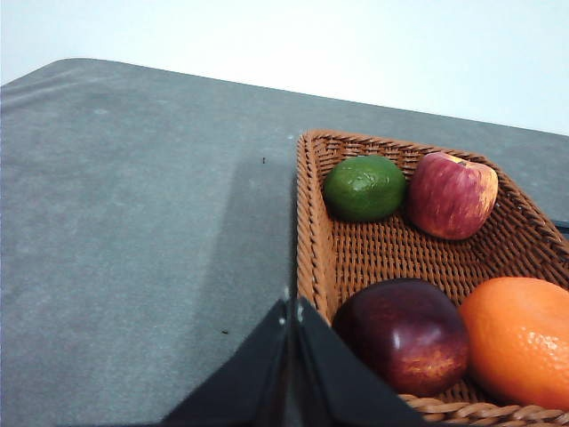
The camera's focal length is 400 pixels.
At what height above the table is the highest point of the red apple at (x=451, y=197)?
82 mm
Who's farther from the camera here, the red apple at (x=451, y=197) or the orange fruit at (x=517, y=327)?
The red apple
